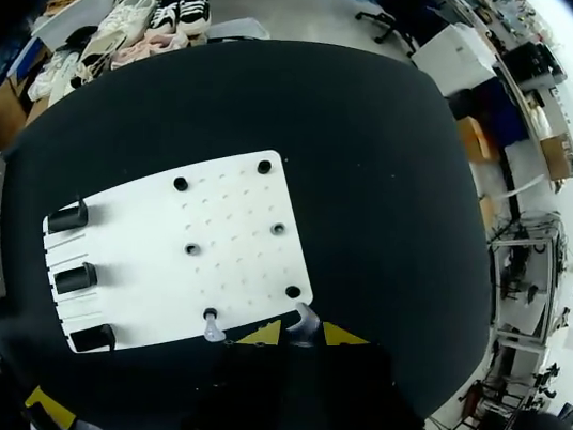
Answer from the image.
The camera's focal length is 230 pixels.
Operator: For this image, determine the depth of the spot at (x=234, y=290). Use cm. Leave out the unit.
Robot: 19.4
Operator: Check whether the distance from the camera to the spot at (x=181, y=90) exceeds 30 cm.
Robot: no
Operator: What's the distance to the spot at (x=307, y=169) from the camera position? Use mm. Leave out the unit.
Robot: 237
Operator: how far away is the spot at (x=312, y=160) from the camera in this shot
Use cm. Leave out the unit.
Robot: 24.1
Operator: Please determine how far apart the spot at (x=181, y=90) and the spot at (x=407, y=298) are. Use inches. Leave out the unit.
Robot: 15.1
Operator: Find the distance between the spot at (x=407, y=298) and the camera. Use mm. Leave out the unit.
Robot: 247
